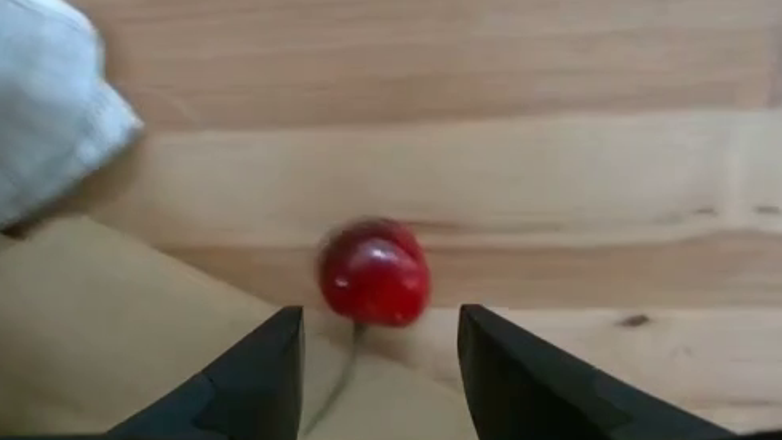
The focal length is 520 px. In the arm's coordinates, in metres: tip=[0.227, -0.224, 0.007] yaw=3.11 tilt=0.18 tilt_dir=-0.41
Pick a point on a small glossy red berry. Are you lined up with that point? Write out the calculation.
Small glossy red berry: at (375, 274)
Going straight down, the gripper lands at: (390, 321)
Error right in the image ≈ -0.003 m
Error up in the image ≈ 0.011 m
Image right, in the arm's axes = (cos(yaw), sin(yaw)) = (cos(3.11), sin(3.11)) = (-1.000, 0.032)
Image up, in the arm's axes = (-sin(yaw), cos(yaw)) = (-0.032, -1.000)
Move = error right × image right + error up × image up = -0.003 × (-1.000, 0.032) + 0.011 × (-0.032, -1.000) = (0.003, -0.011) m
New position = tip + move = (0.227, -0.224) + (0.003, -0.011) = (0.230, -0.235) m
Distance to move = √(0.003² + (-0.011)²) = 0.011 m
Lined up (within 0.02 m)? 0.011 < 0.02, so yes
